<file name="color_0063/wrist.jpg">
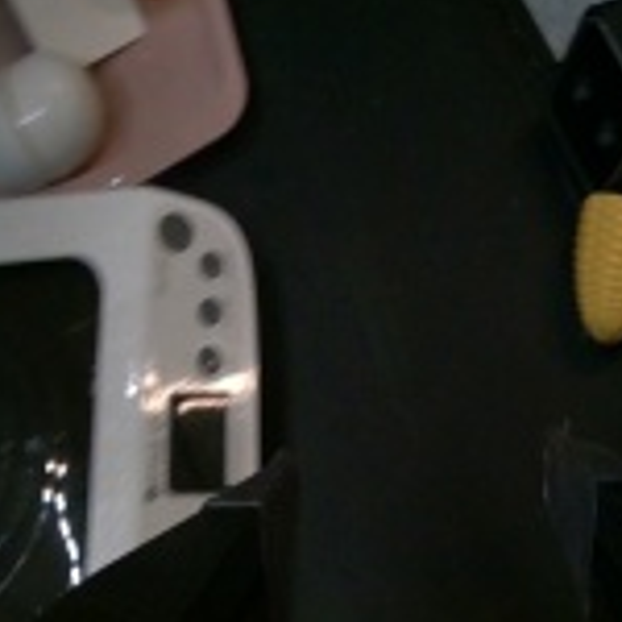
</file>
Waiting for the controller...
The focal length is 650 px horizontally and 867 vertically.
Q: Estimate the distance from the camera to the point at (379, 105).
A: 30.1 centimetres from the camera.
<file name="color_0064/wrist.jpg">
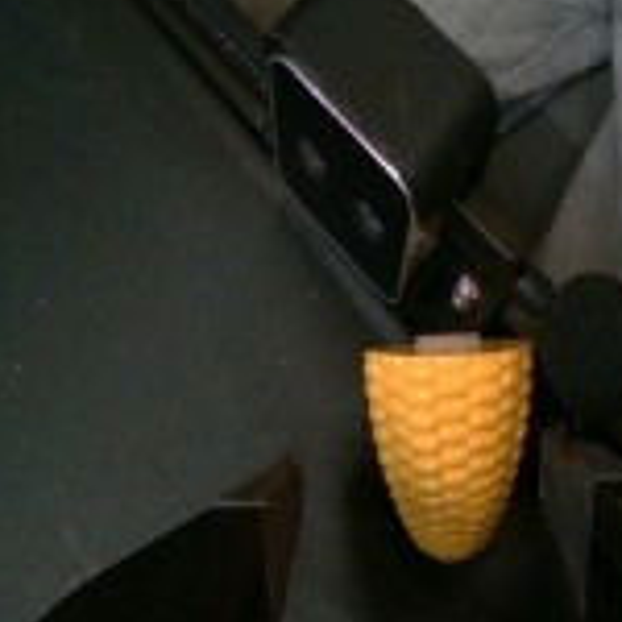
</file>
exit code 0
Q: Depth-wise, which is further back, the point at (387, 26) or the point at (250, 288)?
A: The point at (250, 288).
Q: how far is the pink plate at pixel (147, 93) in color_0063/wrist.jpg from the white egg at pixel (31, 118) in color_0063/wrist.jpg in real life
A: 5.2 centimetres
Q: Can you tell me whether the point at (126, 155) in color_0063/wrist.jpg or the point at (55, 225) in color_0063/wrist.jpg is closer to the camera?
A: The point at (55, 225) in color_0063/wrist.jpg is closest.
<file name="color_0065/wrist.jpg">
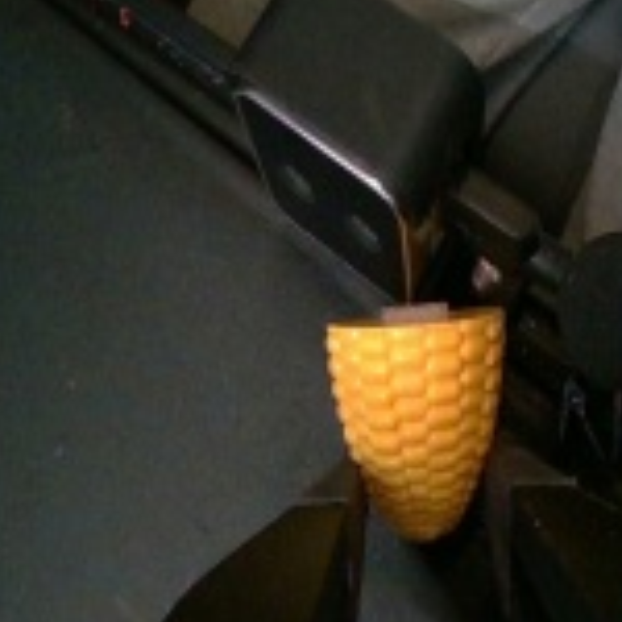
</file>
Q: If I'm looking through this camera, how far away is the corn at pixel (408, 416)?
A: I'd say 11.9 centimetres.
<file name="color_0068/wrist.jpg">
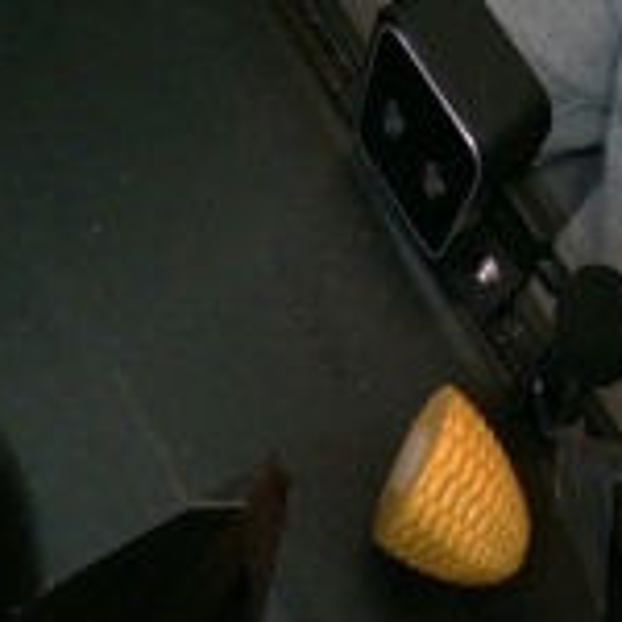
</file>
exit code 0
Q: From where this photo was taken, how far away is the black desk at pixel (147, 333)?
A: The camera is 21.1 centimetres from the black desk at pixel (147, 333).
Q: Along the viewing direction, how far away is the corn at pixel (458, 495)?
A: About 16.1 centimetres.
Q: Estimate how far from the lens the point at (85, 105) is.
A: Somewhere near 22.8 centimetres.
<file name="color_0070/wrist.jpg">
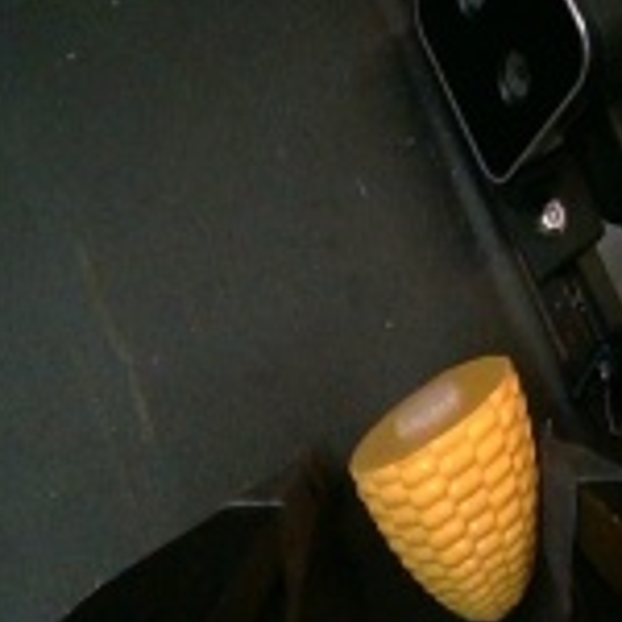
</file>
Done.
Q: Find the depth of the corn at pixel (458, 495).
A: The corn at pixel (458, 495) sits about 11.9 centimetres away.
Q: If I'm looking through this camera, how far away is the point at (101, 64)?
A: It's roughly 17.3 centimetres from the lens.
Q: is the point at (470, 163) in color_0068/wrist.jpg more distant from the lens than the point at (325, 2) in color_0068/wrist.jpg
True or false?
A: False.
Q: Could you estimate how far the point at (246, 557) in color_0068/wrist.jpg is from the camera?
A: The depth is 12.1 centimetres.
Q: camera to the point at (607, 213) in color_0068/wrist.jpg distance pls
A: Looks like 38.1 centimetres.
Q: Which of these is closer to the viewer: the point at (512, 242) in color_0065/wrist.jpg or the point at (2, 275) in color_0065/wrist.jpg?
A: That's the point at (512, 242) in color_0065/wrist.jpg.
